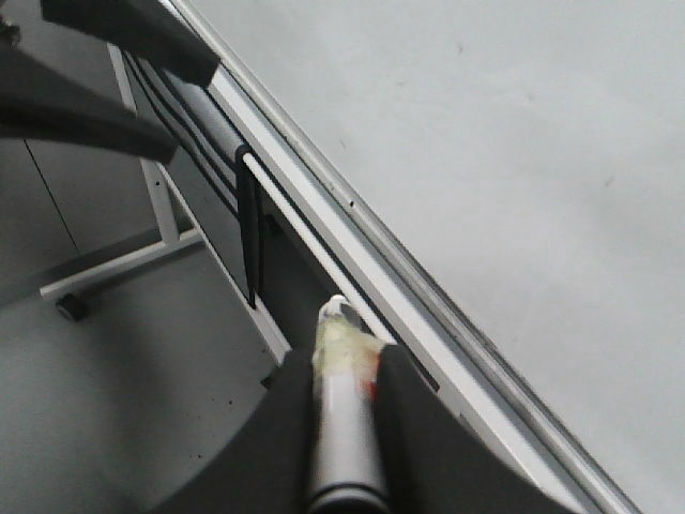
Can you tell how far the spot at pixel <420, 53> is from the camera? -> It's 234 mm away.
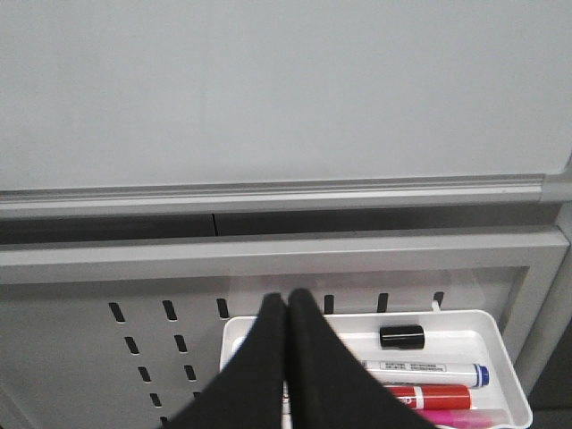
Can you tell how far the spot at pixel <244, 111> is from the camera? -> It's 224 mm away.
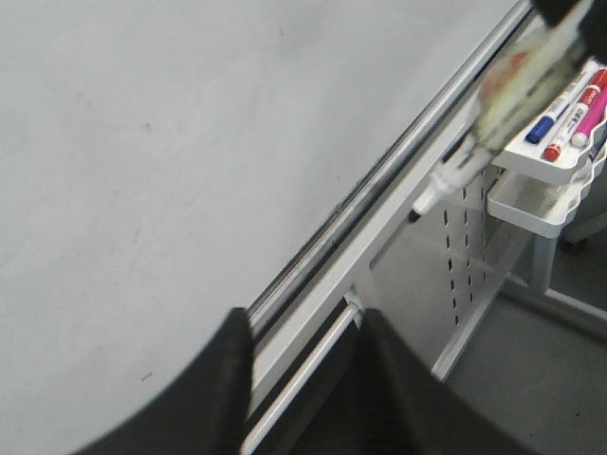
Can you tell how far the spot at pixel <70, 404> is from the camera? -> It's 199 mm away.
